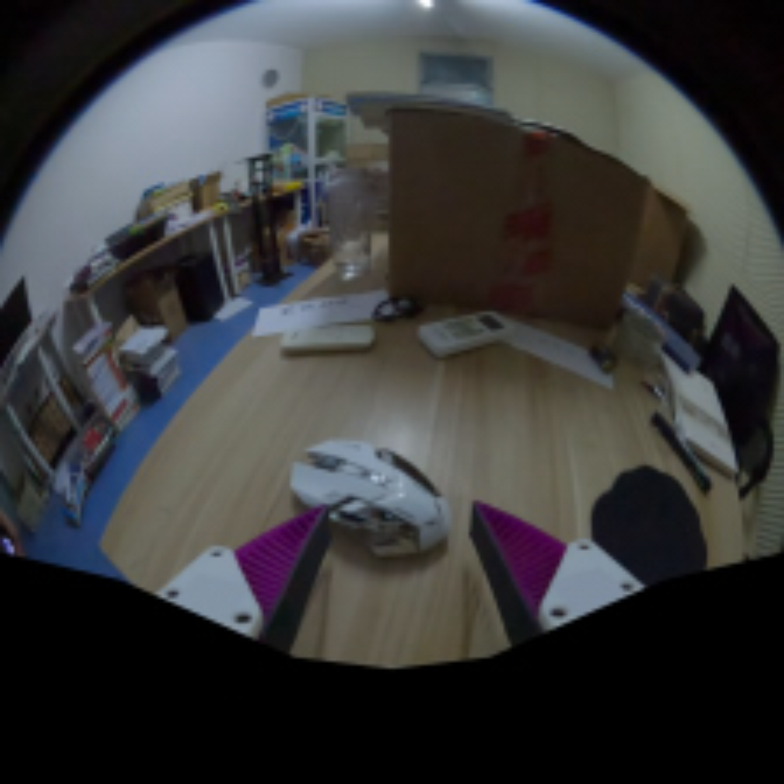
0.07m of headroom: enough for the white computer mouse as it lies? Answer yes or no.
Yes

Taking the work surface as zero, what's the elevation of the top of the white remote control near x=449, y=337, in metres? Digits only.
0.019

